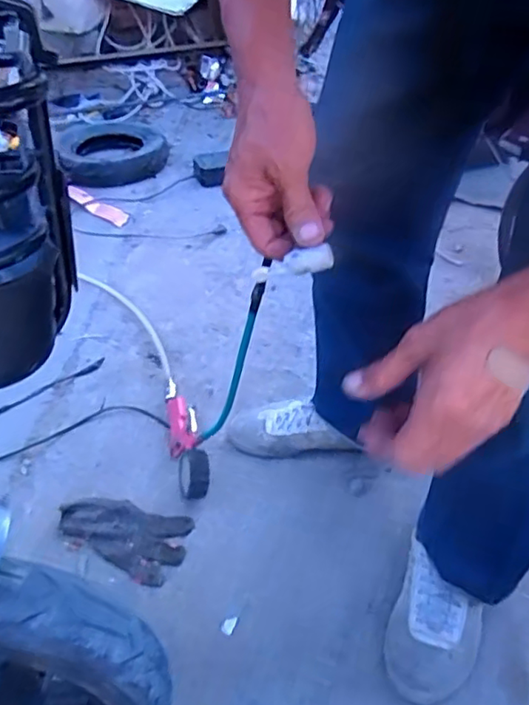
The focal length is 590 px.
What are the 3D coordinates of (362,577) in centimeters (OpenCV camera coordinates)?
(13.4, 30.4, 81.7)

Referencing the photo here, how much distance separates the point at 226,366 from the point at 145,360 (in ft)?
0.506

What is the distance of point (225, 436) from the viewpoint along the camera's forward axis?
3.201 ft

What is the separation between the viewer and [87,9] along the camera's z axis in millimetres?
1875

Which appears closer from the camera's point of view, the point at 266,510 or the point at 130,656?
the point at 130,656

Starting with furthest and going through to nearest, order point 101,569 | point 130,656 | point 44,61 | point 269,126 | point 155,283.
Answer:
point 44,61 → point 155,283 → point 101,569 → point 130,656 → point 269,126

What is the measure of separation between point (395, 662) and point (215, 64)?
1.916 meters

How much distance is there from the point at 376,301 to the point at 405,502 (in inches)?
13.11

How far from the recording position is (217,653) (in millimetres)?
744

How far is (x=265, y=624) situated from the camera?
2.541 feet

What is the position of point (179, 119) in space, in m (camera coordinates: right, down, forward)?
(-0.283, -0.780, 1.916)

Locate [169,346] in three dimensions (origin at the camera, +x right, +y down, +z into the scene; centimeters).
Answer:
(-18.2, -1.3, 112.3)

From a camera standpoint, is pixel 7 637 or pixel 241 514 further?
pixel 241 514

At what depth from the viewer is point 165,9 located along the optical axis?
1.987 meters

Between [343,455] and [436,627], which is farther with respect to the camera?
[343,455]

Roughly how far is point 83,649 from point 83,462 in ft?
1.604

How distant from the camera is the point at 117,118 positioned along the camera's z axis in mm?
1870

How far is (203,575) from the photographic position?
2.660ft

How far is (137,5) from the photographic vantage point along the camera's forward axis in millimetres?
1955

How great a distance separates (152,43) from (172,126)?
0.333 meters

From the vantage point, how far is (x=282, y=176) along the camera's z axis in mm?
424

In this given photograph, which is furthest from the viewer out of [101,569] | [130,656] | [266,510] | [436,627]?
[266,510]

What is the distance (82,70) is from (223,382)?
1358 millimetres
